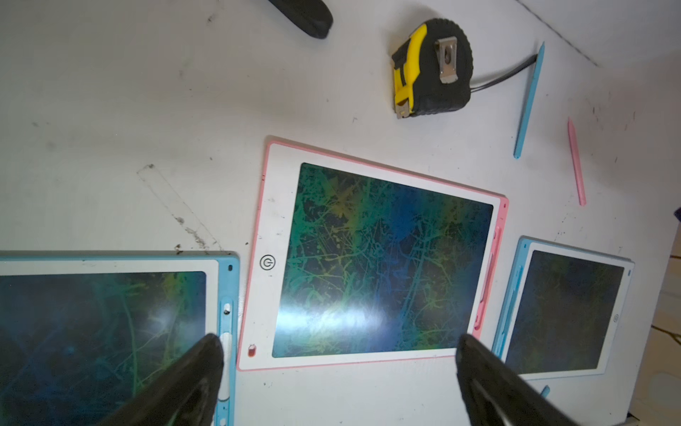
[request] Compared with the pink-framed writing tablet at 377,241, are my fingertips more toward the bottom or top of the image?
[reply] bottom
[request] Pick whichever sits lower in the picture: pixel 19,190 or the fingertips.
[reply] the fingertips
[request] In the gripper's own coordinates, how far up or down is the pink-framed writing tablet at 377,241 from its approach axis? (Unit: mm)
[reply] down by 47
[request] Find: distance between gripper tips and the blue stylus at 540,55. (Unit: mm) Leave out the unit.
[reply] 376
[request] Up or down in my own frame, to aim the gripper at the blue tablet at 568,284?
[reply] down
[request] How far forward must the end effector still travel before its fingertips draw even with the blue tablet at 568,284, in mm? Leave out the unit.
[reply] 205
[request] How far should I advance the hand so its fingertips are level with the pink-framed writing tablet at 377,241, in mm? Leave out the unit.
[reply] 140
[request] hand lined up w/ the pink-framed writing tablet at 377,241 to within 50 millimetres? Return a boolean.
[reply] false
